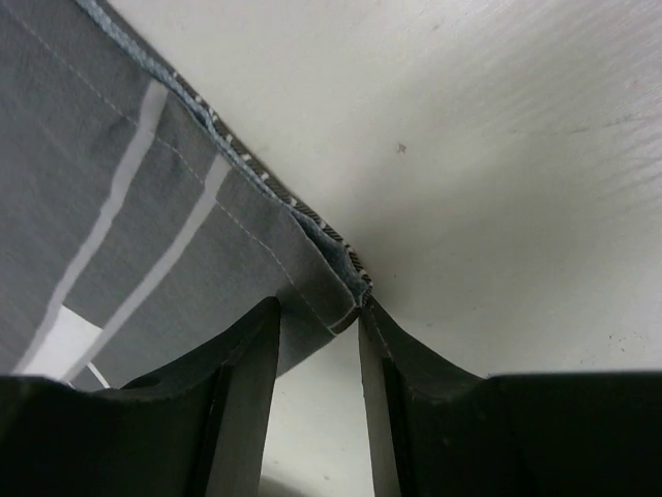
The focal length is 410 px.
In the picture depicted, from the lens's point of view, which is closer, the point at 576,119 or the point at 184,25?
the point at 576,119

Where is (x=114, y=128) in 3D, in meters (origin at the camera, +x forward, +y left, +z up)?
(0.145, 0.078, 0.044)

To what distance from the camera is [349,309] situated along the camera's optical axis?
14.8cm

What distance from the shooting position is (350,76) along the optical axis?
0.361 feet

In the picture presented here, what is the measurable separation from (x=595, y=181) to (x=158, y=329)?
19.5 centimetres

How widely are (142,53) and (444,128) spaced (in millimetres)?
96

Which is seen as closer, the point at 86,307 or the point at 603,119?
the point at 603,119

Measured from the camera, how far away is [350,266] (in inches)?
5.45

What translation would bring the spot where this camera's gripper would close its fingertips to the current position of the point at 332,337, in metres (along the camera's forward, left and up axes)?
(0.012, -0.005, -0.014)

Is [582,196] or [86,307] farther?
[86,307]

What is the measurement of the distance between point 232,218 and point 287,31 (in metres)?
0.065

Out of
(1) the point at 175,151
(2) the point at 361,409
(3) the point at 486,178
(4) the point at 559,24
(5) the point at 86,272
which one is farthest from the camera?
(5) the point at 86,272

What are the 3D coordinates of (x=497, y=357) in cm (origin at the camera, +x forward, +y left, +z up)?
(14.0, -5.7, -3.7)

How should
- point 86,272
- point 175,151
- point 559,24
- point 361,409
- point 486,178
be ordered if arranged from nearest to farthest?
point 559,24
point 486,178
point 175,151
point 361,409
point 86,272

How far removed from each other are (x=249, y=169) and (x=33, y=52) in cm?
8.8

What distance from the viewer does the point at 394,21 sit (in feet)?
0.327

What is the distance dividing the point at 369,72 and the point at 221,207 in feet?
0.230

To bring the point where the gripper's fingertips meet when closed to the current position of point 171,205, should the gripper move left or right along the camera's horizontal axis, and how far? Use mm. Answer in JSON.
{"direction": "left", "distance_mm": 56}

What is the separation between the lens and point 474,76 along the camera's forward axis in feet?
0.328

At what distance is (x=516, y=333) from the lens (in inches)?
5.22

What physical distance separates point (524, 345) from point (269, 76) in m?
0.116

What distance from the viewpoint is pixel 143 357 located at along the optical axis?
22.9 centimetres

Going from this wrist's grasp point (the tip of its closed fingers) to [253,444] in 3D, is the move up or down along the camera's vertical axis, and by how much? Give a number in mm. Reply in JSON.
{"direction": "down", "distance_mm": 27}

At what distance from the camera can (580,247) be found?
112 millimetres

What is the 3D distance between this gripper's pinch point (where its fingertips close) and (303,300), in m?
0.008

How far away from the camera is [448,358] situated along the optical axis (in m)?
0.149

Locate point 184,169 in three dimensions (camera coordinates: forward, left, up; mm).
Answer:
(143, 52, 29)
